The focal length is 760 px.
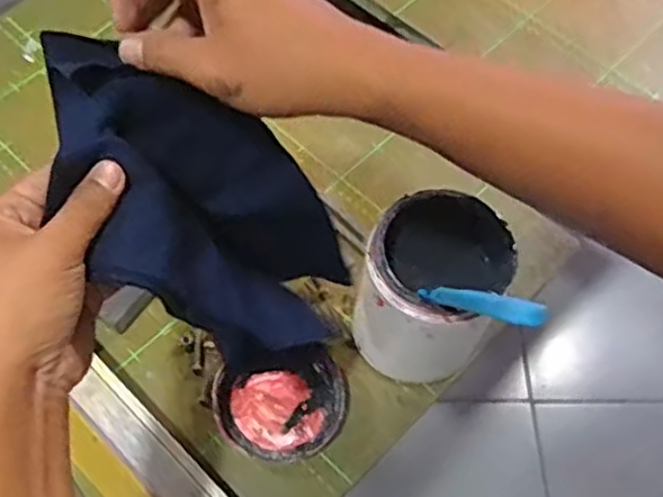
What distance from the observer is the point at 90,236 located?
1.108 feet

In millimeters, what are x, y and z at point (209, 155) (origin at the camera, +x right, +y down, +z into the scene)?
(-68, -50, 415)

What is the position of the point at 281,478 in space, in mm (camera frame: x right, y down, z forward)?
(-40, 178, 572)

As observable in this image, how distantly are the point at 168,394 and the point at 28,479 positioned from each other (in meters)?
0.29

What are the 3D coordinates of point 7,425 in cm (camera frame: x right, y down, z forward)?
(-14.2, 7.8, 31.4)

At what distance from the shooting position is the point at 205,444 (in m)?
0.58

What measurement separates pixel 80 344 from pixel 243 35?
163mm

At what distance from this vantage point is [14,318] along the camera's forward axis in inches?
12.46

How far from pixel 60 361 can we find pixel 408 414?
339 mm

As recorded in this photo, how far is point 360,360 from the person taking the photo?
62.5cm

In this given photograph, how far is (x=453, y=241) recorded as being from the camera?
0.57 meters

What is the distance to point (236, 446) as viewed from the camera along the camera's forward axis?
58.0 centimetres

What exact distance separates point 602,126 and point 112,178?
0.22m

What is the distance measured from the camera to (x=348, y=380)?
618 mm

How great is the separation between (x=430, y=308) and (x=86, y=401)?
26.7 centimetres

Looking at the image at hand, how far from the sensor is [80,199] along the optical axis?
34.0 centimetres

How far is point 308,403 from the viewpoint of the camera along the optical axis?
1.951 feet
